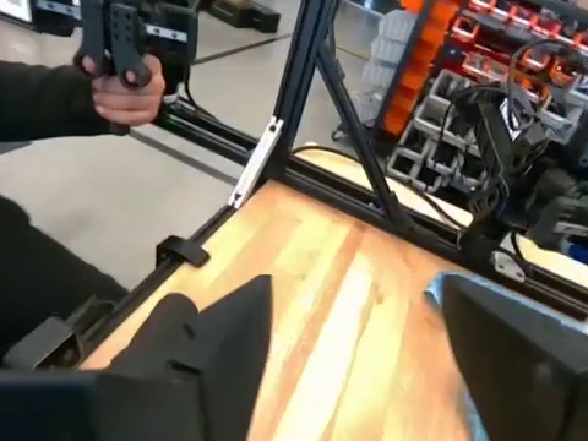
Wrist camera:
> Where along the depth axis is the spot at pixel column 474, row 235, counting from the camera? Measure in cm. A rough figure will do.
around 59 centimetres
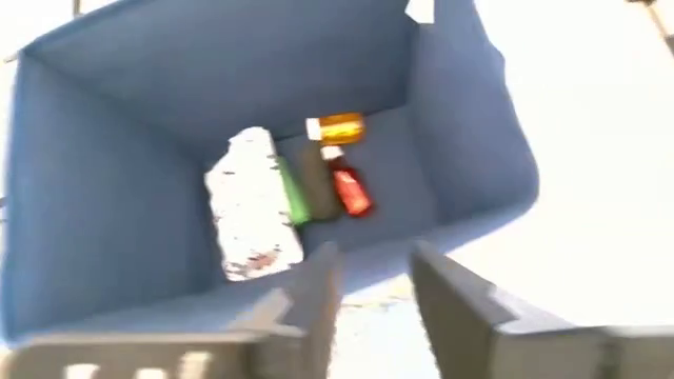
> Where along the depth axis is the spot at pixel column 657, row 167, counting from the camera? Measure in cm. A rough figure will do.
around 43 centimetres
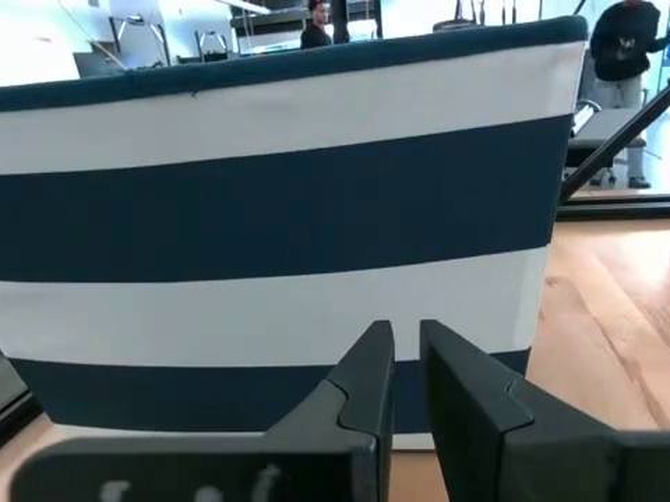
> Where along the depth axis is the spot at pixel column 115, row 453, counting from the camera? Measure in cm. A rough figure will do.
around 4 centimetres
